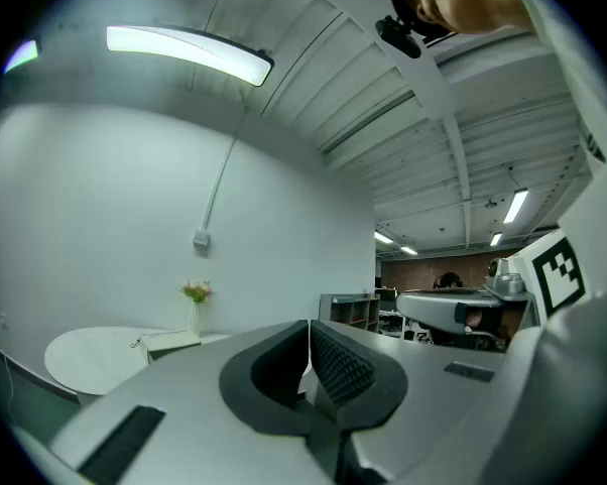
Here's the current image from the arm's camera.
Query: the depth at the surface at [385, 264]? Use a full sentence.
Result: The surface at [385, 264] sits 518.8 cm from the camera.
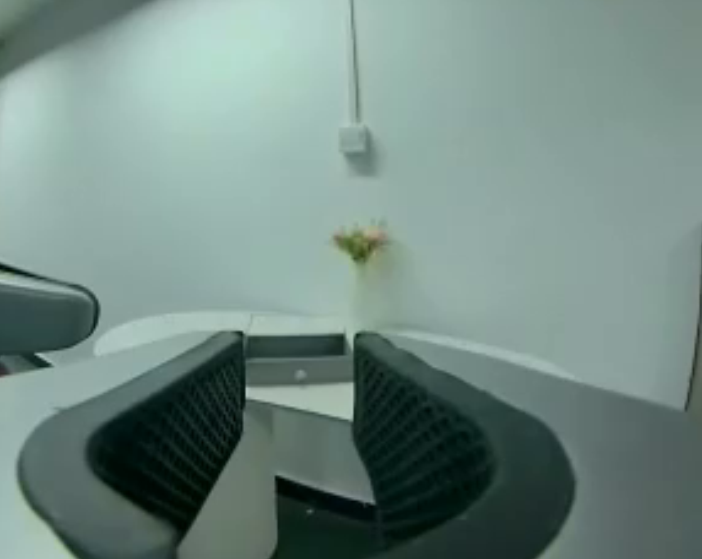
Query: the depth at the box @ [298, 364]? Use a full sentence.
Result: The box @ [298, 364] sits 79.0 cm from the camera.
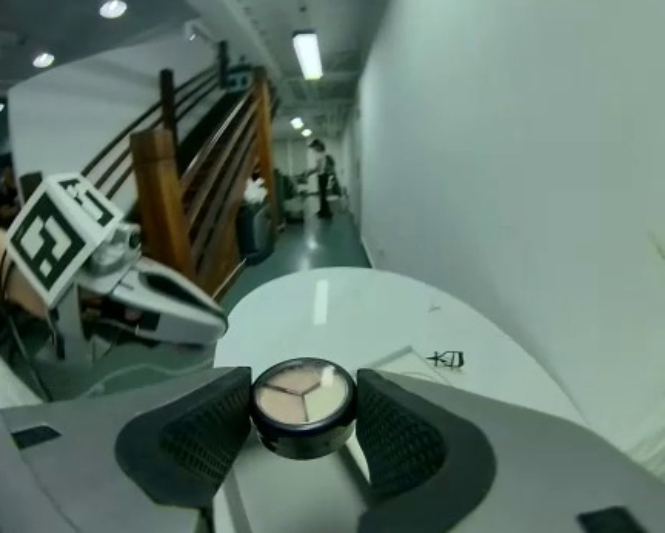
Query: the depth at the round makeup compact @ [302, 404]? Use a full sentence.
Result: The round makeup compact @ [302, 404] sits 8.9 cm from the camera.
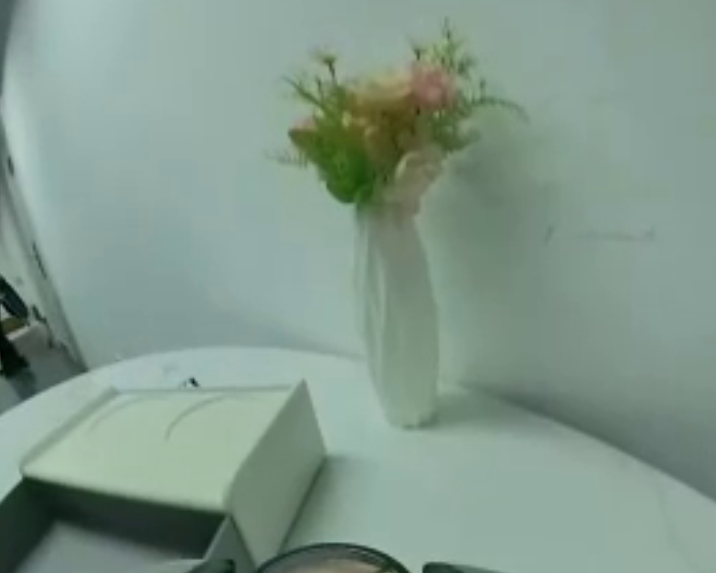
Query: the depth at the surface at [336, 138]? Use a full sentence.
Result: The surface at [336, 138] sits 32.2 cm from the camera.
